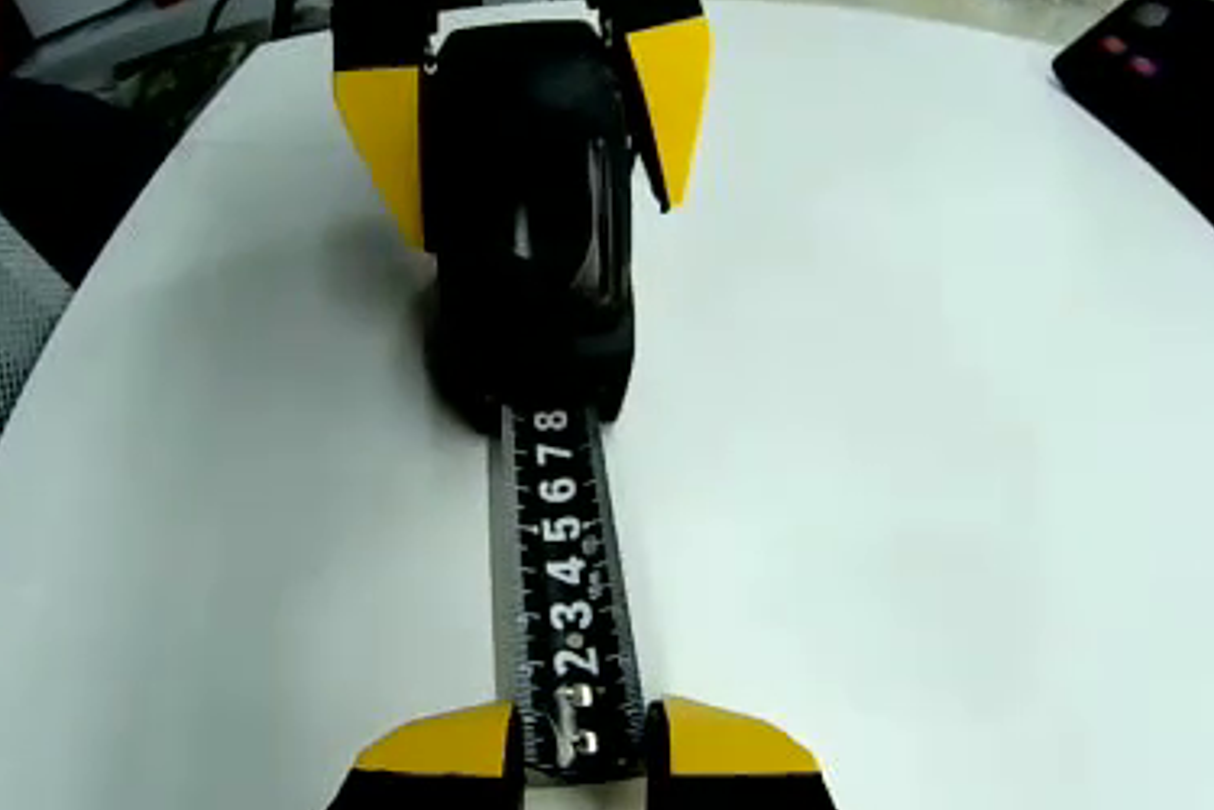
> What's the depth of the tape measure at [568, 659] in this frame? No need to be exact.
about 123 mm
> What does the tape measure at [568, 659] measure across? No need to be exact.
about 25 mm
